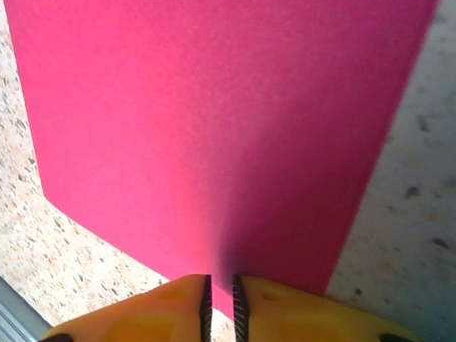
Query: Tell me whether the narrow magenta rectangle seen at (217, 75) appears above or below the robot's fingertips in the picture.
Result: above
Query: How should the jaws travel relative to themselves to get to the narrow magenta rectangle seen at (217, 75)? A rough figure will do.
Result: 2 millimeters left, 53 millimeters up, 2 millimeters forward
